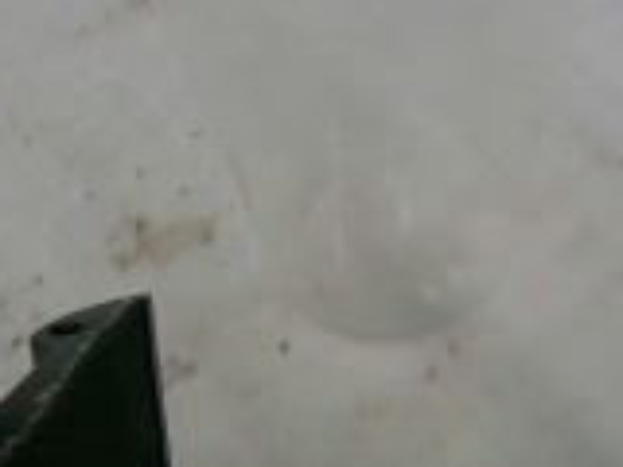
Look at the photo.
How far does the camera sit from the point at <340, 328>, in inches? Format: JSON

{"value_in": 6.1}

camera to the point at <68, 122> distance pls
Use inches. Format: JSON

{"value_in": 7.7}

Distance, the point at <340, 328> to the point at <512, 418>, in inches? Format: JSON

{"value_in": 1.4}

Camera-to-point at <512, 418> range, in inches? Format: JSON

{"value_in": 5.5}

